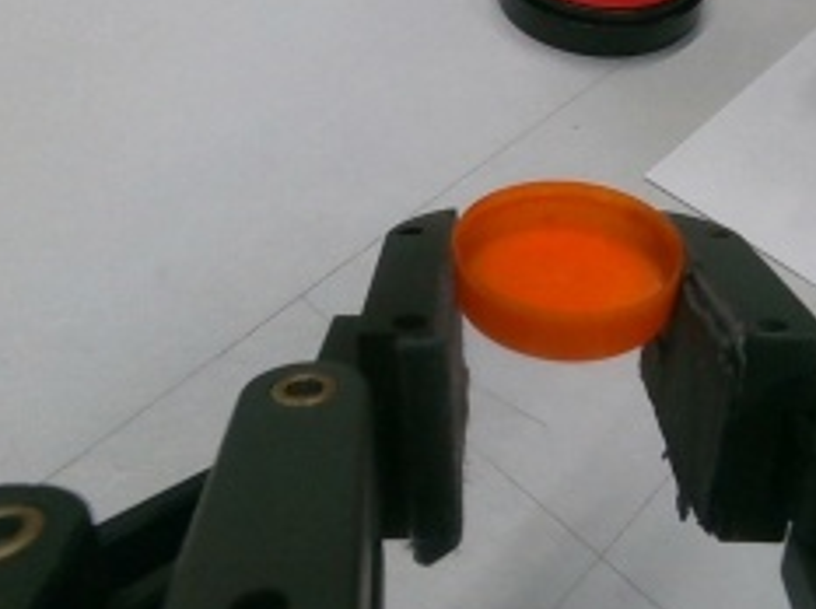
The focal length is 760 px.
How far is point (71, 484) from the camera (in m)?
0.153
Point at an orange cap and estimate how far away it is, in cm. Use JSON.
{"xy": [569, 253], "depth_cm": 10.5}
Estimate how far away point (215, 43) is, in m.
0.233
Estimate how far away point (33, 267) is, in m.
0.183
